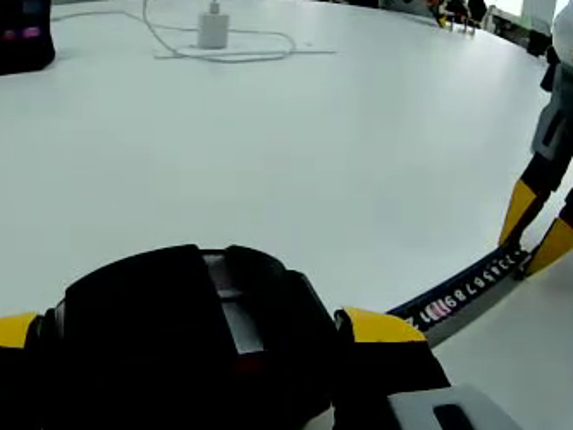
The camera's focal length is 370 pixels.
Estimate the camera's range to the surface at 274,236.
about 22.3 centimeters
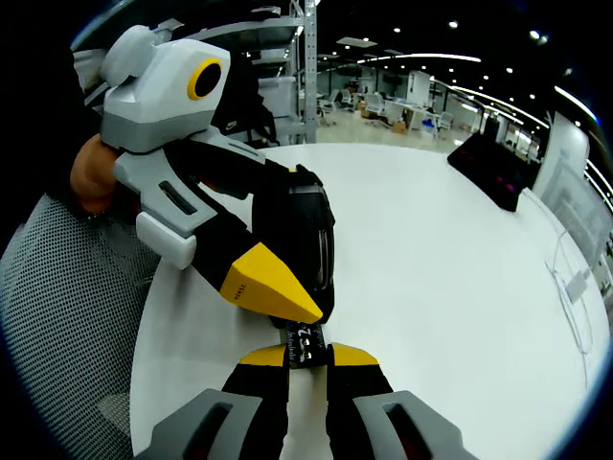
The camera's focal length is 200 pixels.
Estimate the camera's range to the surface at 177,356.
about 11.3 centimeters
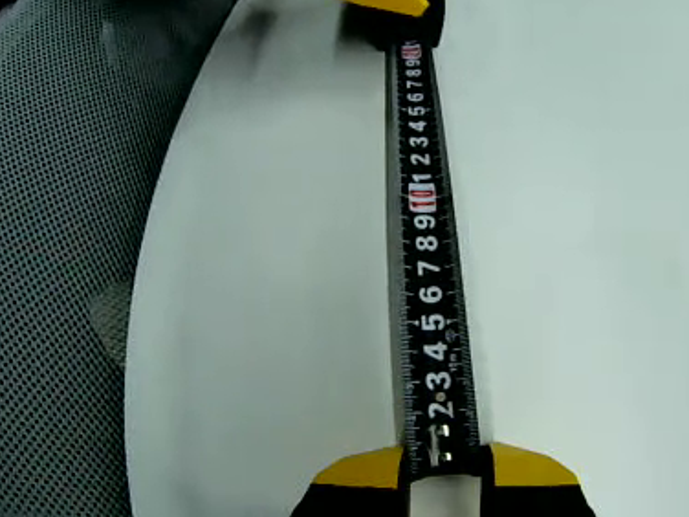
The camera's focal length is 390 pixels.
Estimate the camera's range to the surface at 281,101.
about 20.1 centimeters
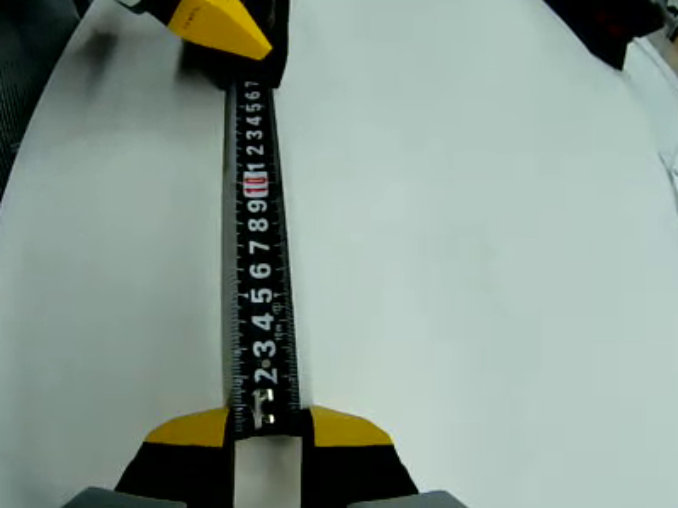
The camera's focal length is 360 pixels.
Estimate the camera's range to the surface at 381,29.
about 22.8 centimeters
